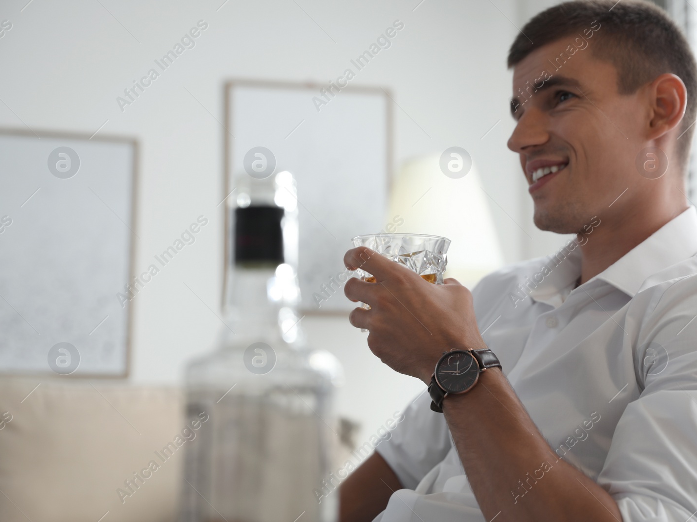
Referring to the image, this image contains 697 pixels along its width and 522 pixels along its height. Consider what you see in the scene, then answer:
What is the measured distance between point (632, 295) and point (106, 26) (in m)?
2.48

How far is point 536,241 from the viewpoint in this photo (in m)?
2.92

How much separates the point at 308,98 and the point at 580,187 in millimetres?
1872

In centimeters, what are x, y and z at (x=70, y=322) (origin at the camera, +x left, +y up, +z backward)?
(109, -24, -263)

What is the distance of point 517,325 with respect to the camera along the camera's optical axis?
3.99 feet

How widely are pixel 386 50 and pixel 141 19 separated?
1.04 metres

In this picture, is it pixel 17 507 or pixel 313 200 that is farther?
pixel 313 200

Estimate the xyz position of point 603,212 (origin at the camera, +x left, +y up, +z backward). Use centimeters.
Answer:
(-45, 9, -118)

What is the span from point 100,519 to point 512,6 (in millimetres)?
2694

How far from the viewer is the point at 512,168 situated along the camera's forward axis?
300cm

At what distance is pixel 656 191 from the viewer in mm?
1183

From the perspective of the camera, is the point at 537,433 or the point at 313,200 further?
the point at 313,200

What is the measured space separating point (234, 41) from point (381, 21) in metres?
0.65

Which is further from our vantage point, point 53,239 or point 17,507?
point 53,239

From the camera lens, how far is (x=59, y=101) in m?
2.70

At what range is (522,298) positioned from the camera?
1.26 m

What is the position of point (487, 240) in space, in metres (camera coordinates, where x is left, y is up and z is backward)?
(-0.48, 0.07, -2.29)

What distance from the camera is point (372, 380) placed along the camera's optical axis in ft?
9.13

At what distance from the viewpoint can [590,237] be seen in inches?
48.3

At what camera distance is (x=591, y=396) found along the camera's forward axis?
0.95 m

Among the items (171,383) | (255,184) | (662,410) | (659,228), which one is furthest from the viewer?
(171,383)

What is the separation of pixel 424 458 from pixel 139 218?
188cm

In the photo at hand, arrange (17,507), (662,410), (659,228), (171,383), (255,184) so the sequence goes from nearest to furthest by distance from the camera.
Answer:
(255,184) → (662,410) → (659,228) → (17,507) → (171,383)
